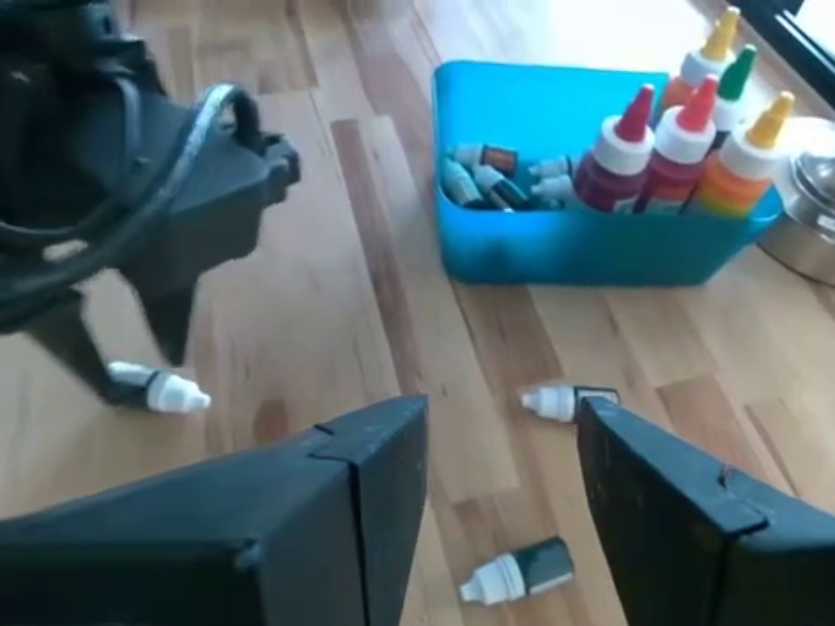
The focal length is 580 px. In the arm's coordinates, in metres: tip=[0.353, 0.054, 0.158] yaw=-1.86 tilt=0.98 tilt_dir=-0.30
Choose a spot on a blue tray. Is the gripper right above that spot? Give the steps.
Blue tray: pixel (589, 257)
Where the gripper would land: (471, 590)
Error right in the picture: about 0.065 m
Error up in the picture: about 0.165 m
Picture right, in the arm's axes = (cos(yaw), sin(yaw)) = (cos(-1.86), sin(-1.86)) = (-0.285, -0.958)
Picture up, in the arm's axes = (-sin(yaw), cos(yaw)) = (0.958, -0.285)
Move = error right * picture right + error up * picture up = 0.065 * (-0.285, -0.958) + 0.165 * (0.958, -0.285) = (0.140, -0.109) m
Goal = tip + move = (0.353, 0.054) + (0.140, -0.109) = (0.493, -0.055) m
Length of the move = sqrt(0.140^2 + (-0.109)^2) = 0.177 m
Lined up (within 0.02 m)? 0.177 >= 0.02, so no
